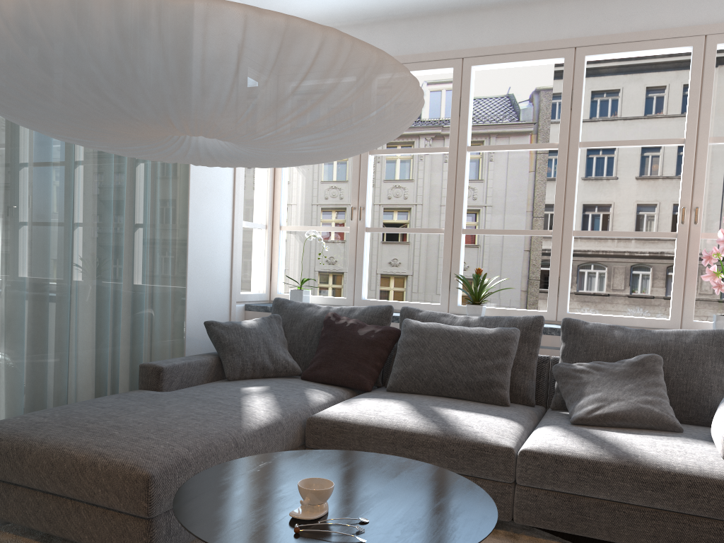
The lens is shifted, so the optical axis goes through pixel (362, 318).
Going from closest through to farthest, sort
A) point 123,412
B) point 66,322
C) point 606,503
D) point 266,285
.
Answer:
point 606,503, point 123,412, point 66,322, point 266,285

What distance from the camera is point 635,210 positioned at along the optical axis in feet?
175

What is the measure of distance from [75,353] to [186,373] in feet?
1.79

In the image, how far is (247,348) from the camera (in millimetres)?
3548

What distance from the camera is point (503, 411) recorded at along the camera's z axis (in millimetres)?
3013

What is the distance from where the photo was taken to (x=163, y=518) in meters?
2.05

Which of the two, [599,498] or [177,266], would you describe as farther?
[177,266]

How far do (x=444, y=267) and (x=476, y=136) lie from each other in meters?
58.4

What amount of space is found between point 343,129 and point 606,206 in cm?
5778

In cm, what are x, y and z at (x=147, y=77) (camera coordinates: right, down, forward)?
(-50, -56, 146)

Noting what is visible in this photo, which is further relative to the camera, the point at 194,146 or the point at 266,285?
the point at 266,285

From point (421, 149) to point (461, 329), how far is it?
4.73ft

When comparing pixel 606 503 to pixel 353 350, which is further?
pixel 353 350

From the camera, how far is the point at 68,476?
2.10 m

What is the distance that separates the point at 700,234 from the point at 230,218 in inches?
113

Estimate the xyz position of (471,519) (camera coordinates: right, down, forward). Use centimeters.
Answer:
(27, 50, 155)

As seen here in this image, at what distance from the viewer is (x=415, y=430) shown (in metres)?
2.68

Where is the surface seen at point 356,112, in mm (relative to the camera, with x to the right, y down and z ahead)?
(-15, -572, 1733)

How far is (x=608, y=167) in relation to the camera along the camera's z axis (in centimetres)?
5444

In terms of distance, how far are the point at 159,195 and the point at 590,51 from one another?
105 inches

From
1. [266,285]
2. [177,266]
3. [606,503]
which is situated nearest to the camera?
[606,503]

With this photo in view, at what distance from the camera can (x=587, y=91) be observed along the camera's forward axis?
54.8m

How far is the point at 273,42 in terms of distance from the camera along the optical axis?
1419mm
